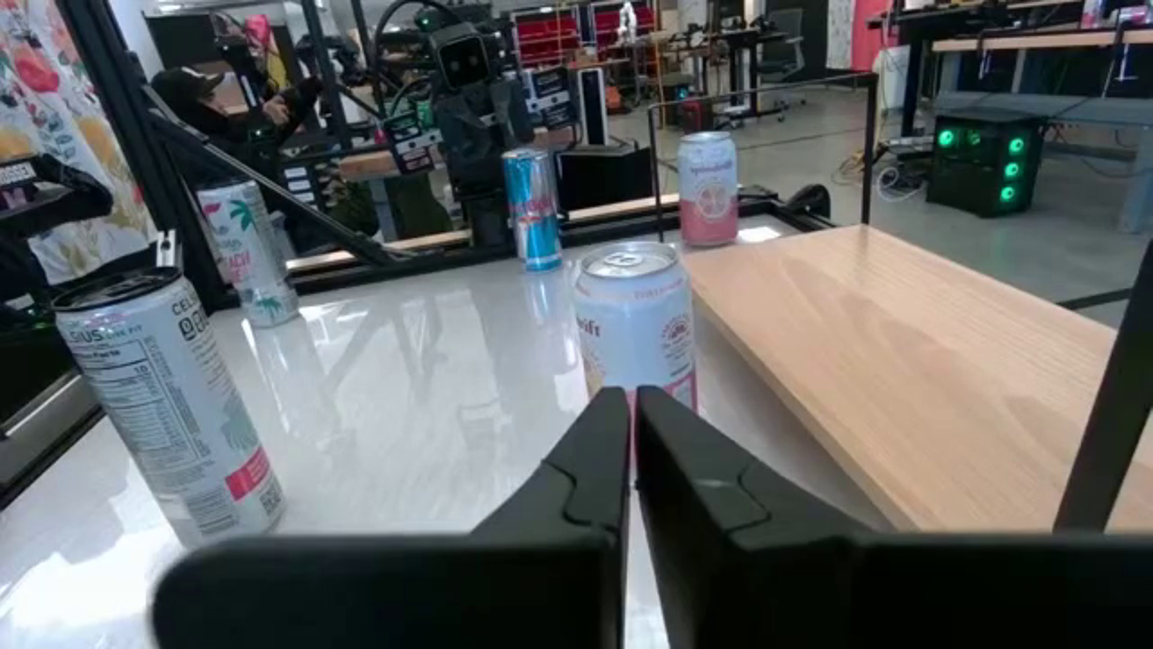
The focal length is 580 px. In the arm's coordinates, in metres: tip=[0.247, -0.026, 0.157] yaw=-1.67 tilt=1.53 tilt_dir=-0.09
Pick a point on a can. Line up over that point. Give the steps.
Can: at (635, 325)
Going straight down, the gripper lands: below the image
Offset right in the image ≈ 0.009 m
Offset up in the image ≈ 0.128 m
Image right, in the arm's axes = (cos(yaw), sin(yaw)) = (cos(-1.67), sin(-1.67)) = (-0.099, -0.995)
Image up, in the arm's axes = (-sin(yaw), cos(yaw)) = (0.995, -0.099)
Move = offset right × image right + offset up × image up = 0.009 × (-0.099, -0.995) + 0.128 × (0.995, -0.099) = (0.126, -0.022) m
Target = tip + move = (0.247, -0.026) + (0.126, -0.022) = (0.373, -0.048) m
Distance to move = √(0.126² + (-0.022)²) = 0.128 m
Lined up before the move (within 0.02 m)? 0.128 ≥ 0.02, so no
